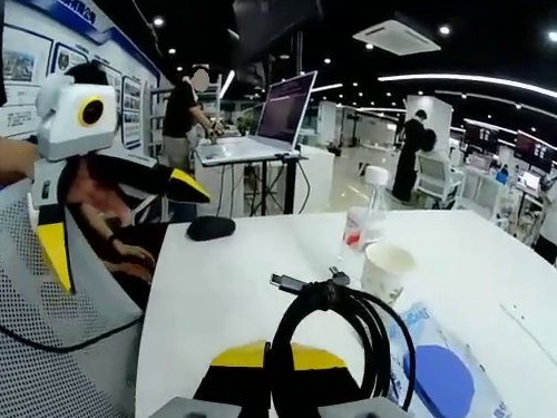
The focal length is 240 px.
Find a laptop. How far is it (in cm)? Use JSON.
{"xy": [287, 98], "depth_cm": 64.2}
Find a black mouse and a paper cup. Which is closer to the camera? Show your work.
Black mouse: at (205, 229), depth ~ 44.7 cm
Paper cup: at (387, 265), depth ~ 26.1 cm
Compare the depths: 26.1 < 44.7
Answer: paper cup
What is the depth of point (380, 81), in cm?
434.0
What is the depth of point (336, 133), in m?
5.16
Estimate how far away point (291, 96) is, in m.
0.62
